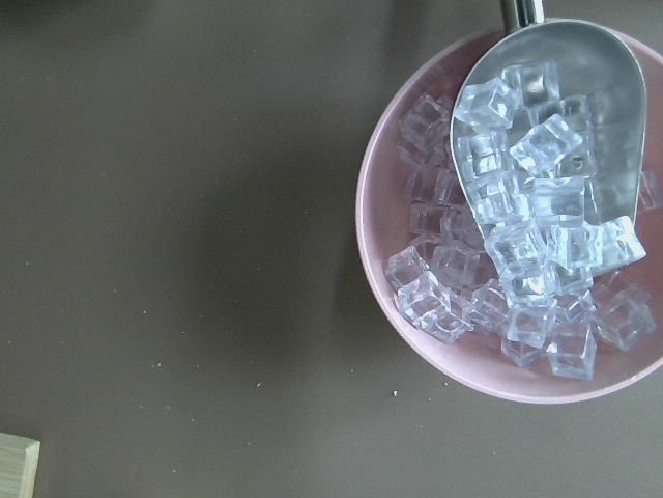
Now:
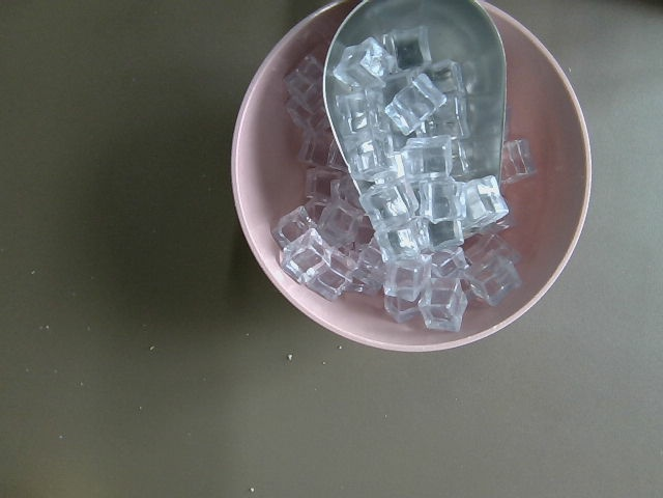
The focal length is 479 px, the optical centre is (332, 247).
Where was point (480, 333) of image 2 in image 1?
[617, 384]
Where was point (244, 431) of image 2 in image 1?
[351, 467]
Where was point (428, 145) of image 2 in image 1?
[559, 189]
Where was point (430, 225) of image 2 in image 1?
[557, 268]
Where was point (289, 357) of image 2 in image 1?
[394, 393]
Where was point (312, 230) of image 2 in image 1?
[429, 274]
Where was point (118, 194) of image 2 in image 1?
[223, 233]
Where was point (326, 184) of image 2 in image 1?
[436, 220]
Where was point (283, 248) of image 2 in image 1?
[397, 291]
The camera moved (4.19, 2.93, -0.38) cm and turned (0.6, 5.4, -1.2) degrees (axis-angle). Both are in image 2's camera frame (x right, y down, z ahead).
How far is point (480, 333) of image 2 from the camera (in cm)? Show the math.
Match in image 1: (617, 384)
Lens distortion: small
Without the rotation = (617, 384) rotated by (-0.6, -5.4, 1.2) degrees = (557, 388)
Disparity in x = 557 - 480 = 77 px
Pixels from centre = 557 - 332 = 225 px
Depth = (focal length * move right - pixels from centre * move ahead) / disparity = (479 * 4.19 - 225 * (-0.38)) / 77 = (2007.01 - (-85.5)) / 77 = 2092.51 / 77 = 27.2 cm
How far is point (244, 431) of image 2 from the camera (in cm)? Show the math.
Match in image 1: (351, 467)
Lens distortion: small
Without the rotation = (351, 467) rotated by (-0.6, -5.4, 1.2) degrees = (301, 473)
Disparity in x = 301 - 244 = 57 px
Pixels from centre = 301 - 332 = -31 px
Depth = (focal length * move right - pixels from centre * move ahead) / disparity = (479 * 4.19 - (-31) * (-0.38)) / 57 = (2007.01 - 11.78) / 57 = 1995.23 / 57 = 35.0 cm
